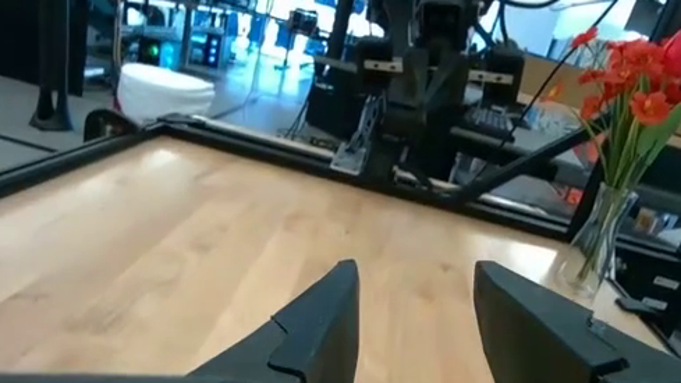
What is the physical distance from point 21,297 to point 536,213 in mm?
737

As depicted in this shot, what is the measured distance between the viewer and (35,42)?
11.924 feet

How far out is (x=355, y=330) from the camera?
9.4cm

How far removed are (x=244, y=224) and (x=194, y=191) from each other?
10.0cm

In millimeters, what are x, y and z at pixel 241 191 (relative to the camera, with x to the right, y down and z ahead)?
(-132, 1, 620)

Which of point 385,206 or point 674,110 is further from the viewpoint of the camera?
point 385,206

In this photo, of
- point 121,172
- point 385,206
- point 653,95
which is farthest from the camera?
point 385,206

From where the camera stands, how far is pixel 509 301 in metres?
0.08

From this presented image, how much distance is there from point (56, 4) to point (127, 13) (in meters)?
1.41

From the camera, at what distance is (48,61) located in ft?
9.49

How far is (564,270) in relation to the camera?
578 mm

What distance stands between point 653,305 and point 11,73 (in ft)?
14.68

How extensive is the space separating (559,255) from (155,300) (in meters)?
0.56

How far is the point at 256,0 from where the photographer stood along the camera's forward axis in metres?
4.47

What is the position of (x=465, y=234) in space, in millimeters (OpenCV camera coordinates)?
(187, 64, 658)

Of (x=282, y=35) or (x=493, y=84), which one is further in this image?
(x=282, y=35)

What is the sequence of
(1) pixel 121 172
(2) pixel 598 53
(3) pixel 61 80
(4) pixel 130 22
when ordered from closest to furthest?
1. (2) pixel 598 53
2. (1) pixel 121 172
3. (3) pixel 61 80
4. (4) pixel 130 22

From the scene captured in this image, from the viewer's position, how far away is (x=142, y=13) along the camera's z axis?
417.2 centimetres

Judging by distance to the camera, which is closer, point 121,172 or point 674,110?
point 674,110

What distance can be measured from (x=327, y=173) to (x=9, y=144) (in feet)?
8.83

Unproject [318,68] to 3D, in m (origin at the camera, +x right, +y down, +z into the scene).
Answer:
(-0.062, -0.353, 1.330)

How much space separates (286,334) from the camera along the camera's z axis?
2.72 inches

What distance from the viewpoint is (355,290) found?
9.2 cm
